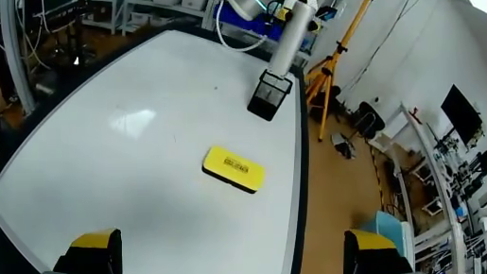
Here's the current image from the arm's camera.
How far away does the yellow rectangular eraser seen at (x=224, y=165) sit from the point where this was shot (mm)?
350 mm

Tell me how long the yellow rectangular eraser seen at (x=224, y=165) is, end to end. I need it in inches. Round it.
4 in

